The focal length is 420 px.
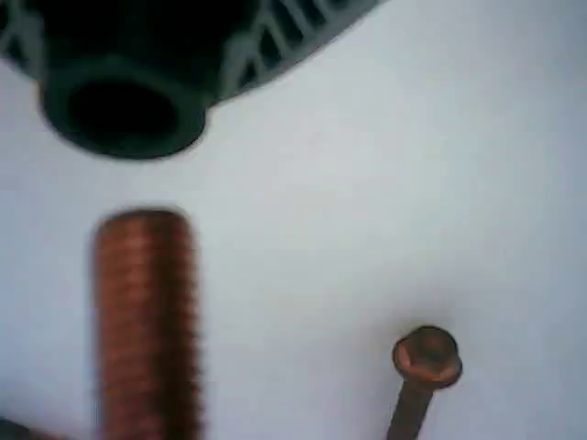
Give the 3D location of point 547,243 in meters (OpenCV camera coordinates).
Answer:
(0.146, 0.017, 0.236)

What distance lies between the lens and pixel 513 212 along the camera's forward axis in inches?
9.45

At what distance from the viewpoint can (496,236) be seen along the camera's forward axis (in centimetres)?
24.0

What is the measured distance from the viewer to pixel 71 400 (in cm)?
21.3

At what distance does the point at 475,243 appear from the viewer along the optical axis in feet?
0.791

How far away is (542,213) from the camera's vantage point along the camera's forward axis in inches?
9.37

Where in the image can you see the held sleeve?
(119, 105)

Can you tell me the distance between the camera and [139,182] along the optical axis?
0.266 meters

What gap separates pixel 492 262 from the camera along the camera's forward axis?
238 millimetres

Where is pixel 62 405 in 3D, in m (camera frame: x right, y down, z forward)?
(-0.114, 0.097, 0.211)

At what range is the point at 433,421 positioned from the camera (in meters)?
0.200
